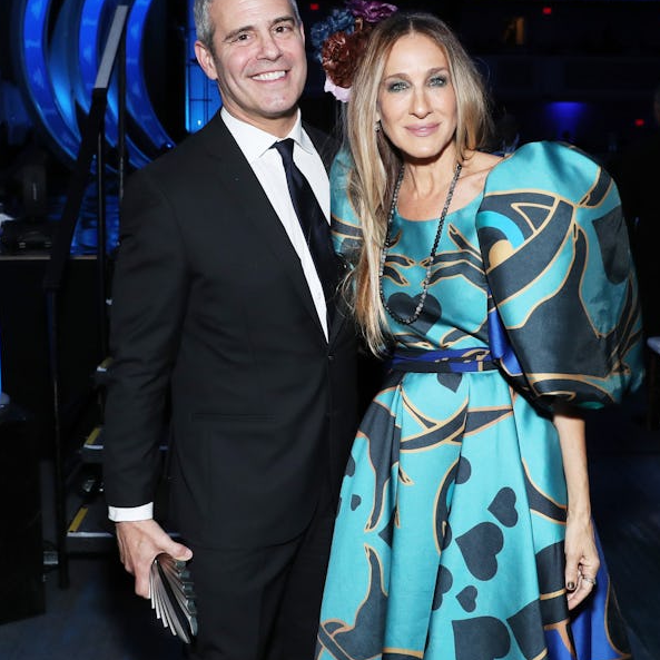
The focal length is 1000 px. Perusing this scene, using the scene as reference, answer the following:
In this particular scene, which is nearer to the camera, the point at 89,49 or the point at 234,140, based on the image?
the point at 234,140

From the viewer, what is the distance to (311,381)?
1.79 metres

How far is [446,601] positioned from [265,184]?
31.5 inches

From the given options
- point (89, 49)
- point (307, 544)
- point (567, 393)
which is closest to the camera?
point (567, 393)

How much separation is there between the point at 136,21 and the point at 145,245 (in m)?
8.11

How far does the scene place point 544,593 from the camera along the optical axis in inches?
65.9

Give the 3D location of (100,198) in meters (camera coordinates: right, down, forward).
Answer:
(-0.83, -0.48, 3.60)

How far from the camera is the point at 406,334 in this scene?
175 centimetres

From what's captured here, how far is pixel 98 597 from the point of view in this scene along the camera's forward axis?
3.18 m

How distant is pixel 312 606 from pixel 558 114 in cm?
1179

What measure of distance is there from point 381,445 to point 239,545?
310mm

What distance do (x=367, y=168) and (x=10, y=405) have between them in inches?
66.8

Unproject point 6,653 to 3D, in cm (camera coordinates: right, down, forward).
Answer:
(-91, 91, 283)

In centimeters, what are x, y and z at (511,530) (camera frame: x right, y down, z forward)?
(30, 33, 166)

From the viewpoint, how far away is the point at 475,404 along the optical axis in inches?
66.6

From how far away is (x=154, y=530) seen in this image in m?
1.79

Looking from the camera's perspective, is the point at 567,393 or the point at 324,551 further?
the point at 324,551

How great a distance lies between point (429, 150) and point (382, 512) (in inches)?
25.1

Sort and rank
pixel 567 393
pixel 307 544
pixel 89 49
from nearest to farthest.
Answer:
pixel 567 393, pixel 307 544, pixel 89 49

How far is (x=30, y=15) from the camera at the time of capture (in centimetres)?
713

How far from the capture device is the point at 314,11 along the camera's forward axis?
40.2 ft

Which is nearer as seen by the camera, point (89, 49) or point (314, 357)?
point (314, 357)

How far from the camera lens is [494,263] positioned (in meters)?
1.60
